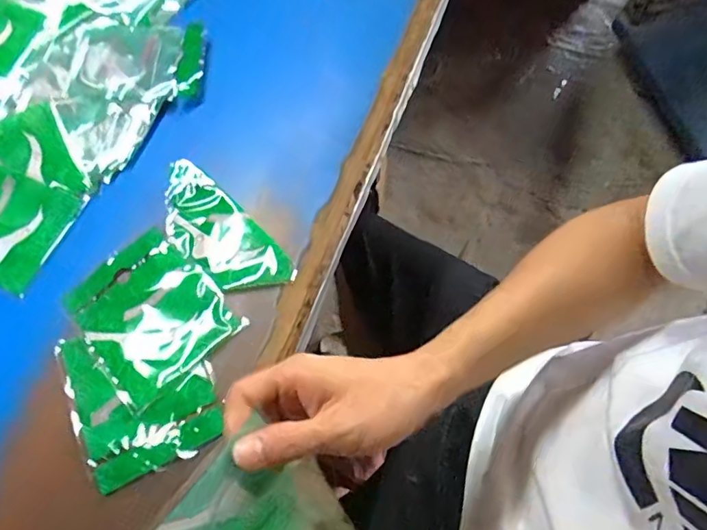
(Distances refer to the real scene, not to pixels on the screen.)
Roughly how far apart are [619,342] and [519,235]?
84.4 cm

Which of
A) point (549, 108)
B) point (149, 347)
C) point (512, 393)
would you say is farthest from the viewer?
point (549, 108)

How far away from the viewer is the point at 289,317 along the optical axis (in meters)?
0.424

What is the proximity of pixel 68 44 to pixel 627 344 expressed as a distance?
64.4cm

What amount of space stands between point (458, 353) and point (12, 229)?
16.36 inches

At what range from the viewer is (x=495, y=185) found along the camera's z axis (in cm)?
132.6

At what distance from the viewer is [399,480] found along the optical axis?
517 mm

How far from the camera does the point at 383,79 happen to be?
524 mm

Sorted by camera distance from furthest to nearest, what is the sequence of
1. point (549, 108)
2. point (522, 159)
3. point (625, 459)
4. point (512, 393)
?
1. point (522, 159)
2. point (549, 108)
3. point (512, 393)
4. point (625, 459)

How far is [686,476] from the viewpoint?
0.859 feet

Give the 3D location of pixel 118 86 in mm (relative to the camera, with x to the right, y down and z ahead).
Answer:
(-241, -183, 513)

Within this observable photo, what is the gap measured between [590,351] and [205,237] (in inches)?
14.37

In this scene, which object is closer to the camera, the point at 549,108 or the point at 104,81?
the point at 104,81

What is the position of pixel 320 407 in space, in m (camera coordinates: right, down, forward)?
(-0.020, 0.086, 0.303)

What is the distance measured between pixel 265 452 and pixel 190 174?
0.932 ft

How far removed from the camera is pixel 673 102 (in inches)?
59.45

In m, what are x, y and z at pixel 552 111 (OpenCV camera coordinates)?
(0.591, -0.455, 1.486)

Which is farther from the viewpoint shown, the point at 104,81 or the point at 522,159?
the point at 522,159

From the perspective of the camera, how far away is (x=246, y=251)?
0.439 metres

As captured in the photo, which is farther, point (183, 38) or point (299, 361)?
point (183, 38)

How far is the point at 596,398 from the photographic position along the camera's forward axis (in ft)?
1.263

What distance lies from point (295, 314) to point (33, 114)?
1.080ft

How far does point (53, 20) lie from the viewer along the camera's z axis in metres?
0.549
